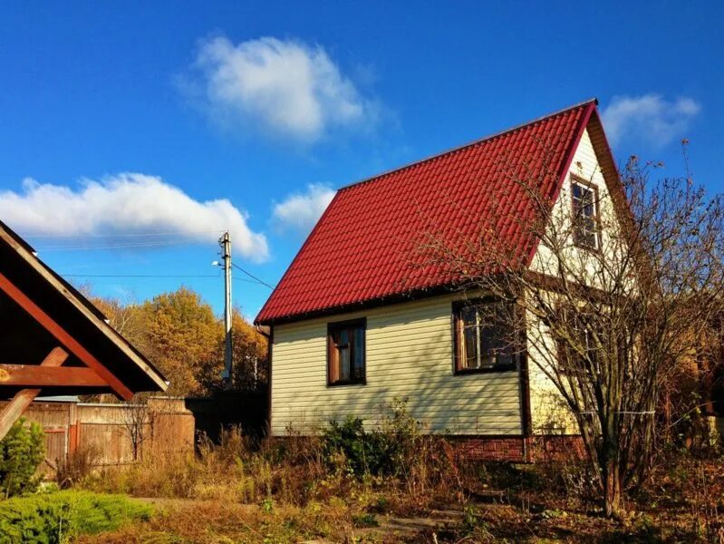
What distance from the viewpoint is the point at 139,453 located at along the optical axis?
19.5 m

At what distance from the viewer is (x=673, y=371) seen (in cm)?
1031

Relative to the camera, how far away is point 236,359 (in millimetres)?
37973

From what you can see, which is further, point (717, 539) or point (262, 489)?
point (262, 489)

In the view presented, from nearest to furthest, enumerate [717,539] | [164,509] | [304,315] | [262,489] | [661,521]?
[717,539] → [661,521] → [164,509] → [262,489] → [304,315]

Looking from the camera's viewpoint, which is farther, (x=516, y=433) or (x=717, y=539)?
(x=516, y=433)

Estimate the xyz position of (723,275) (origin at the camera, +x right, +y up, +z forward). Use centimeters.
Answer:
(513, -4, 993)

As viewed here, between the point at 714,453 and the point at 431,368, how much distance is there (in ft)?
18.6

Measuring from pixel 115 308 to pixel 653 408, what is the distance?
49541mm

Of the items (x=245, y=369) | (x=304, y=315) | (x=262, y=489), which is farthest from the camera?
(x=245, y=369)

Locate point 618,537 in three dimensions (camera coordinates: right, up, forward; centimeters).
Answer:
(296, -306, 808)

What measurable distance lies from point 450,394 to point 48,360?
10.3 m

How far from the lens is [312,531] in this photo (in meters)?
9.20

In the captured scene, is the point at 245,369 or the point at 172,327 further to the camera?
the point at 172,327

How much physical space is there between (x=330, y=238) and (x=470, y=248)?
374 inches

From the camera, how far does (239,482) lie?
13525mm

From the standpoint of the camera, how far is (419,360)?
15679 millimetres

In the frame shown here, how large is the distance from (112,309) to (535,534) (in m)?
49.4

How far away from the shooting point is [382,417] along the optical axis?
16.0 metres

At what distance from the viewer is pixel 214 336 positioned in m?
52.7

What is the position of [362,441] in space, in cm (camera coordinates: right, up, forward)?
(2, -354, 1465)

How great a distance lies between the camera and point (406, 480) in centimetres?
1326

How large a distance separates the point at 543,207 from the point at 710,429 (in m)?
6.58
